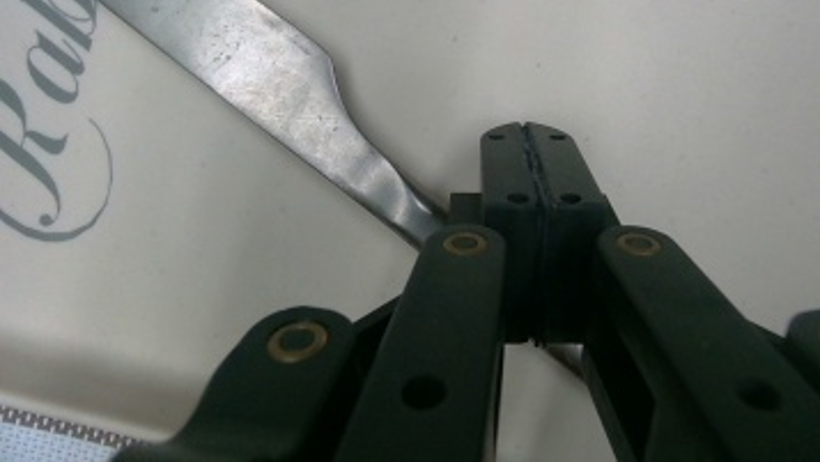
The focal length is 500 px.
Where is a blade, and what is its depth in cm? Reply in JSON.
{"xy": [228, 40], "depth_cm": 10.4}
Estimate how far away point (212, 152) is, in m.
0.105
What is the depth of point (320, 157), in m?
0.106
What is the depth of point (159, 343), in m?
0.107
